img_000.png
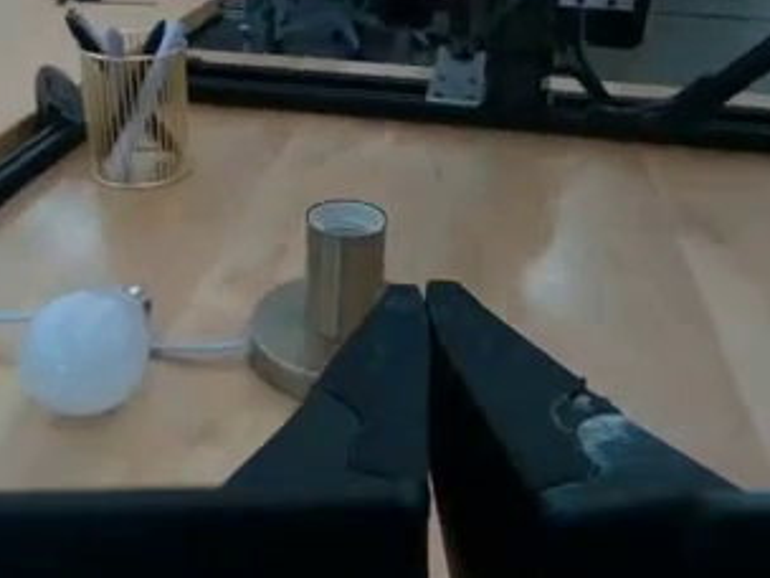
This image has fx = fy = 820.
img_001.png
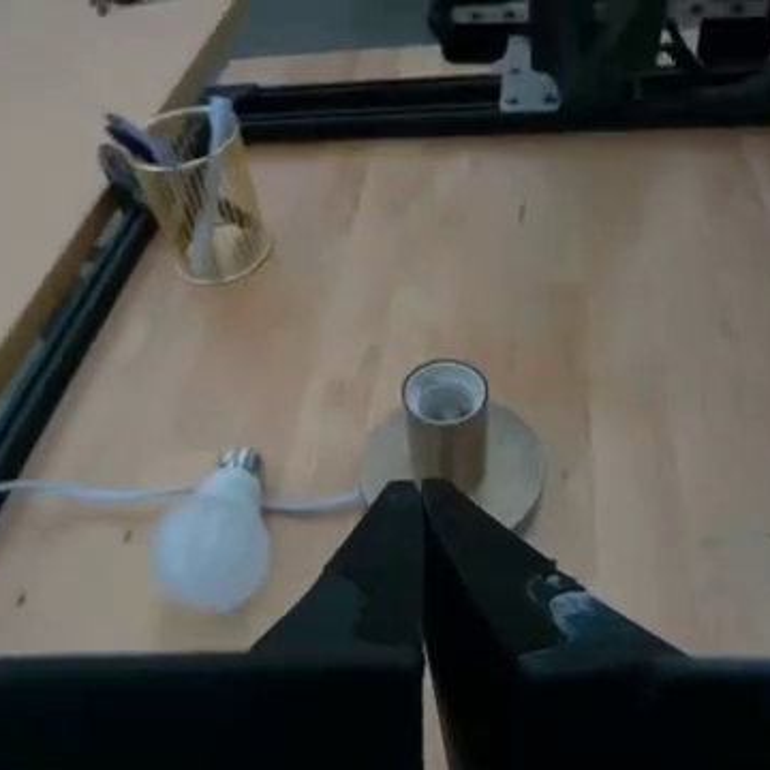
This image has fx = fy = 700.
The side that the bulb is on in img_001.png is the left.
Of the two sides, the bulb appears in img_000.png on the left.
